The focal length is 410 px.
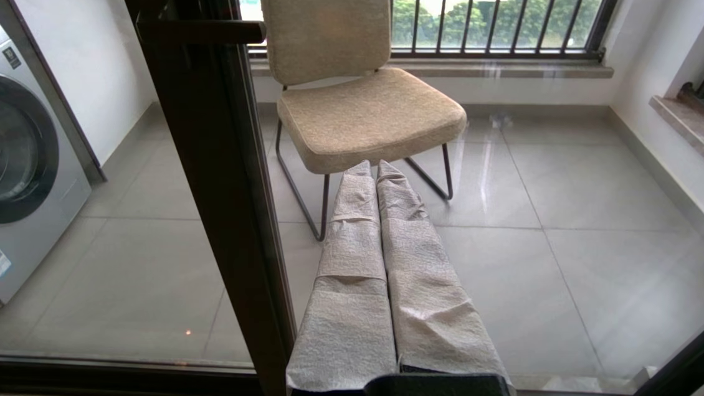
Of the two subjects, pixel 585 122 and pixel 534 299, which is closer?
pixel 534 299

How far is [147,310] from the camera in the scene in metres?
1.286

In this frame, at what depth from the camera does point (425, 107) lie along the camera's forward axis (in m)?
1.436

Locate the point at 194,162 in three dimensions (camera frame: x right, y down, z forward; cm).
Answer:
(-20.0, -4.4, 50.7)

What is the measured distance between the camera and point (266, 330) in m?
0.773

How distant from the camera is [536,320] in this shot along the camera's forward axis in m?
1.238

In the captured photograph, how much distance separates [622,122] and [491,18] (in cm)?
79.9

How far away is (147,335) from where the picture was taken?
4.005 feet

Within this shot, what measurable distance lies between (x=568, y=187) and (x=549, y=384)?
0.862 m

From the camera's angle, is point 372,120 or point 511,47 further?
point 511,47

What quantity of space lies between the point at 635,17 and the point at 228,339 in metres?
2.119

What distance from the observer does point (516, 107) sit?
2.043 m

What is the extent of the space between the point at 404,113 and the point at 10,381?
4.667ft

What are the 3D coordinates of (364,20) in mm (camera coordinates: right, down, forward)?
(48, -684, 1572)

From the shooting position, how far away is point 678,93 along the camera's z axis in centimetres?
168.5

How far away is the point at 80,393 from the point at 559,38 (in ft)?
7.652

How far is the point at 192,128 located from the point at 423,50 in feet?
5.660

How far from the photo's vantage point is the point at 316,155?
1.246 m

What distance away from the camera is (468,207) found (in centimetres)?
159.9

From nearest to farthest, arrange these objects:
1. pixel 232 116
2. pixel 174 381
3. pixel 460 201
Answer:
pixel 232 116 < pixel 174 381 < pixel 460 201

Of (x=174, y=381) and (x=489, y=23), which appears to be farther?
(x=489, y=23)

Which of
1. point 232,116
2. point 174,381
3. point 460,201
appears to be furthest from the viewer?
point 460,201

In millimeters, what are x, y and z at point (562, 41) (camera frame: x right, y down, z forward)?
(1008, -750, 1964)
